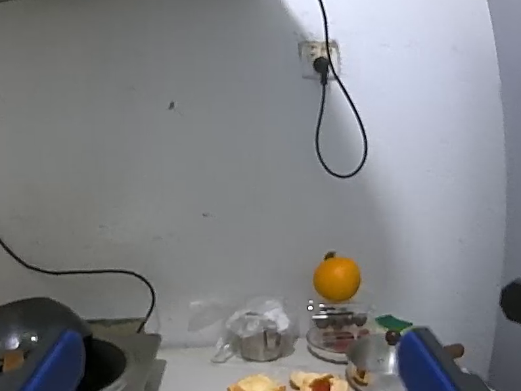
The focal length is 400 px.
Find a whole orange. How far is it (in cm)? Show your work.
Pixel: (337, 277)
Edges: (326, 301), (347, 257)
Apparent size = sqrt((347 - 326)^2 + (301 - 257)^2) = 49 px
Real size ≈ 9.5 cm
Distance from the camera = focal length * real size / apparent size = 400 * 9.5 / 49 = 77.6 cm
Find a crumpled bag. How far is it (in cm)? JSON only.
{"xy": [260, 328], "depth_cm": 76.9}
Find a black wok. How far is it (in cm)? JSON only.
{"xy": [17, 335], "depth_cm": 56.7}
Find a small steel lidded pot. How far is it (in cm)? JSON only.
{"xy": [375, 371], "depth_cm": 60.2}
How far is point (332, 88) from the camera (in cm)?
86.5
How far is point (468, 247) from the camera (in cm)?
95.0
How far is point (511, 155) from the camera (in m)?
0.693
